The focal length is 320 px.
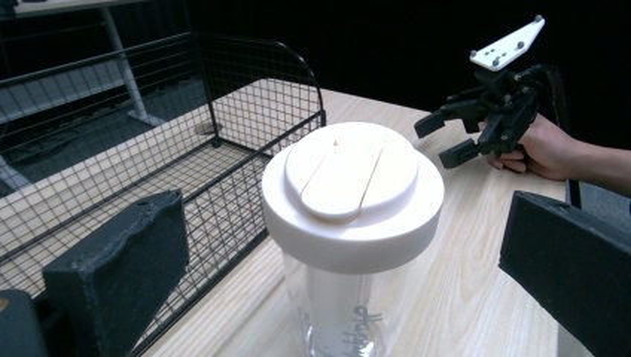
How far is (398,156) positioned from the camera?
5.82 inches

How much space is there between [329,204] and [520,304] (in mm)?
248

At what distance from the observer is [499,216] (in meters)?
0.36

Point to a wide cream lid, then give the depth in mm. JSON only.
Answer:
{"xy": [353, 195], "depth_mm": 126}

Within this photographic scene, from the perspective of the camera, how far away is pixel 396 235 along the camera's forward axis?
123 millimetres

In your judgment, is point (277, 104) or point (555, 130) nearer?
point (555, 130)

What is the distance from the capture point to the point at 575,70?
24.83 inches

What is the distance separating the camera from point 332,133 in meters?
0.17

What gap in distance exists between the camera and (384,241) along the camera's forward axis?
0.12m

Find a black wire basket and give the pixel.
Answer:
(134, 149)

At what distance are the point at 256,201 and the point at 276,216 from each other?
0.27 metres

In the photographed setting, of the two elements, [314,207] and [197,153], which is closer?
[314,207]

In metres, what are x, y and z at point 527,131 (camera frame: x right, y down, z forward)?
(0.250, -0.054, 0.374)

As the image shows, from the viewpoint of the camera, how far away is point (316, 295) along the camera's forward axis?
15.6 centimetres

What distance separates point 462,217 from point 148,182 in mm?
399

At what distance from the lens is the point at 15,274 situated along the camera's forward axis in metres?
0.31

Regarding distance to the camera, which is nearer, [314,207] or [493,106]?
[314,207]

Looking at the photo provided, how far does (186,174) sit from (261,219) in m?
0.15

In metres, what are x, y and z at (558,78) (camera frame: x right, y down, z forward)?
(0.279, -0.114, 0.364)
